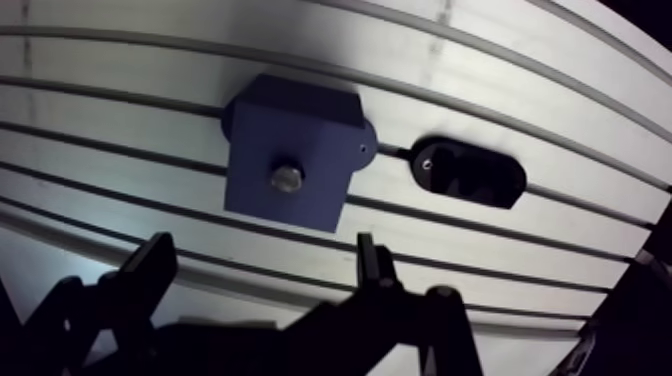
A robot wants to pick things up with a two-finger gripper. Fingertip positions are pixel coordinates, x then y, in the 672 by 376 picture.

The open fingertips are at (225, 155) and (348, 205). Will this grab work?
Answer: Yes

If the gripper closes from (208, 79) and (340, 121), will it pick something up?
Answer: No

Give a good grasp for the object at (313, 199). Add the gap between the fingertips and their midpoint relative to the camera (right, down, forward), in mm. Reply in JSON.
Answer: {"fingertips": [[225, 142], [360, 170]], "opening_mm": 90, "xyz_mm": [-25, -27, 245]}

